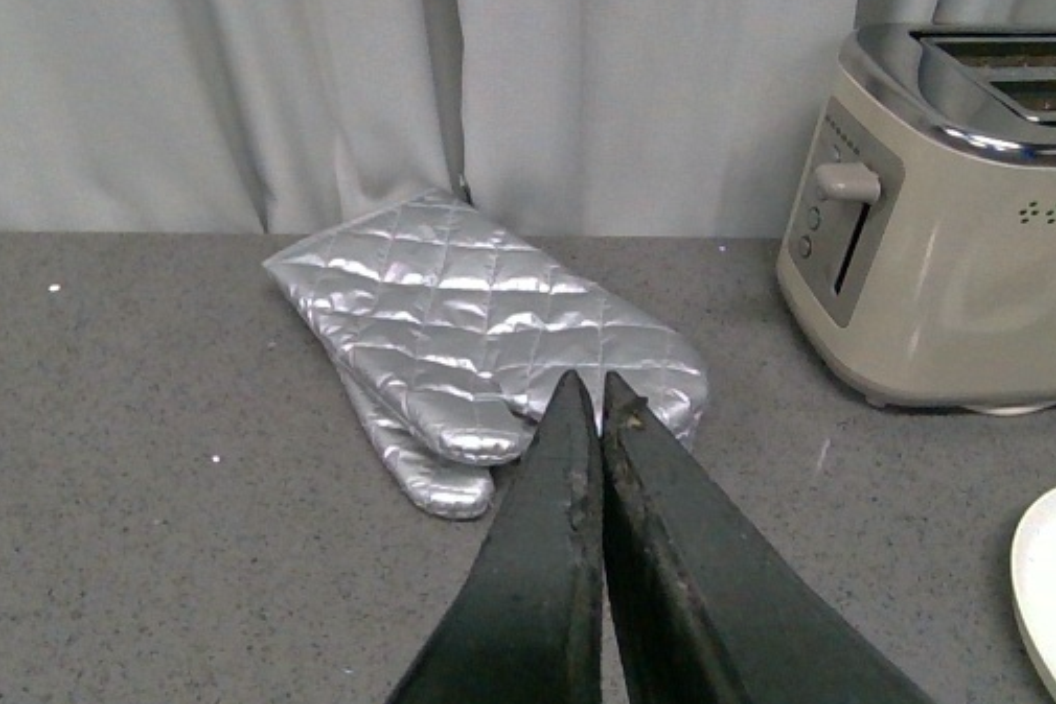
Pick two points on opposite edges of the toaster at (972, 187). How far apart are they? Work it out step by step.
Physical span ~ 22.7 cm
Endpoints: (972, 28), (972, 406)
Span in the image = 406 - 28 = 378 px
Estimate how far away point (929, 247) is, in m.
0.42
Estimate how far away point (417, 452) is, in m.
0.43
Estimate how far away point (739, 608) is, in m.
0.06
